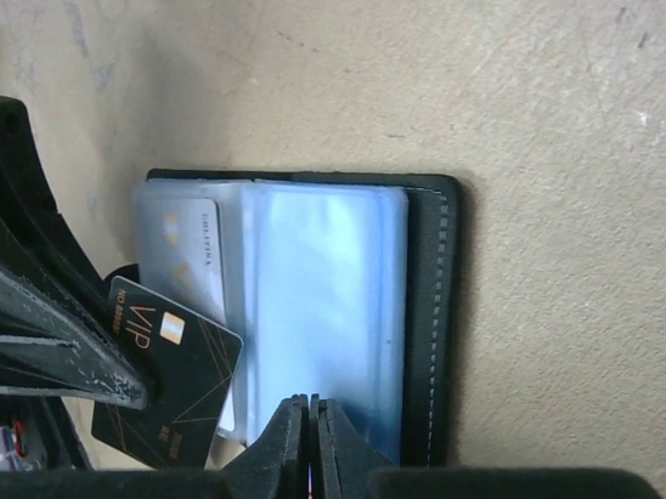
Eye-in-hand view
Prompt: What advance is still needed to bring the fingertips level with the black VIP card? A rough figure will do. Tell me briefly.
Response: Roughly 4 cm ahead of the tips.

Prompt: How far laterally do the gripper fingers have to travel to be aligned with the card holder at <432, 191>? A rough figure will do. Tell me briefly.
Response: About 3 cm to the right, I think.

Prompt: Need the left-right offset of the black VIP card wrt the fingertips. A rough figure will do. Tell me briefly.
Response: Maybe 4 cm to the left.

Prompt: Along the gripper's pointing direction, would the card holder at <432, 191> lie beyond a 4 cm advance? (Y/N)
Response: N

